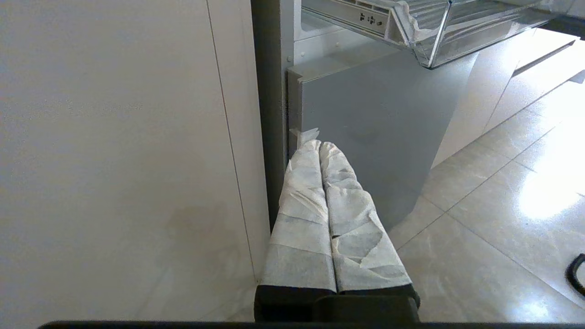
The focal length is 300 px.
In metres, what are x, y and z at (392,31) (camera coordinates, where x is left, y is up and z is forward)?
(-0.146, 0.198, 0.433)

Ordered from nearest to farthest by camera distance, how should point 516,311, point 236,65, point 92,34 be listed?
point 92,34 < point 236,65 < point 516,311

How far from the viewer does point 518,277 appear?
123.1cm

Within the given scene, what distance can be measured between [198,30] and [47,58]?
19.6cm

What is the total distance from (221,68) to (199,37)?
0.066 m

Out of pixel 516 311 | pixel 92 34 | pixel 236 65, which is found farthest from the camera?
pixel 516 311

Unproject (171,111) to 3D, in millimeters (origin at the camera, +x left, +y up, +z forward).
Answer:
(204, 95, 506)

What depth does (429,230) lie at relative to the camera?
1.408 meters

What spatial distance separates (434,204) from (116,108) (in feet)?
4.839

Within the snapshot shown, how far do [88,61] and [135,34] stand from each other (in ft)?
0.234

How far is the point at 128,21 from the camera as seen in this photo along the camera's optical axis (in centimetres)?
39.4

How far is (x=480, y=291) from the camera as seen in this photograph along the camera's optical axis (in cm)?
122.6

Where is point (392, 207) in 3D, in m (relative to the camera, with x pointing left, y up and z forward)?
(-0.424, -0.166, 1.263)

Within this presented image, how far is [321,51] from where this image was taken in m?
0.632

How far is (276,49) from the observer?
1.881ft

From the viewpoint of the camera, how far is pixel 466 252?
1.345m

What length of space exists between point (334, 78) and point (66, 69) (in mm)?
440

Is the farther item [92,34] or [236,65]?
[236,65]

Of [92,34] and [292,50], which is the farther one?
[292,50]

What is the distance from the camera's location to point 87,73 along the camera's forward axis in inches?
15.66

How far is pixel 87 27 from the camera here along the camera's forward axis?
0.371 meters

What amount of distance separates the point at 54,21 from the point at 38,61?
0.167ft
